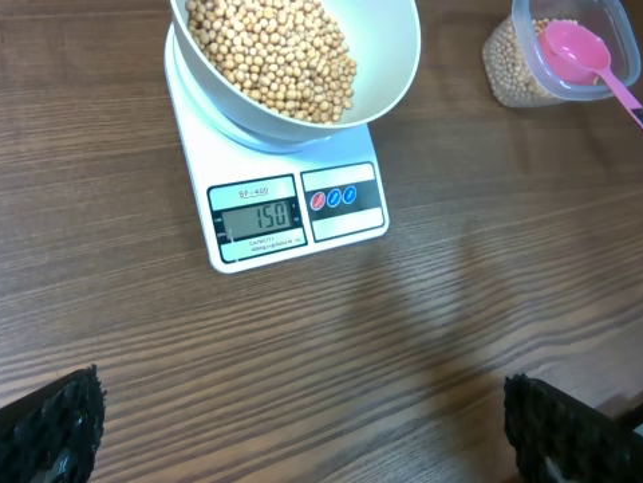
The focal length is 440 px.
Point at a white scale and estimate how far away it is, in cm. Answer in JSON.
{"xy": [288, 196], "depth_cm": 32.6}
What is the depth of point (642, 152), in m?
0.555
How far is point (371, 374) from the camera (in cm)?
35.0
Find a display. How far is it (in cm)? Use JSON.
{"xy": [261, 219], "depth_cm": 31.7}
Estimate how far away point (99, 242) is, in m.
0.288
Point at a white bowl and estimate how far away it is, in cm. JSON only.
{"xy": [381, 24], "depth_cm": 31.8}
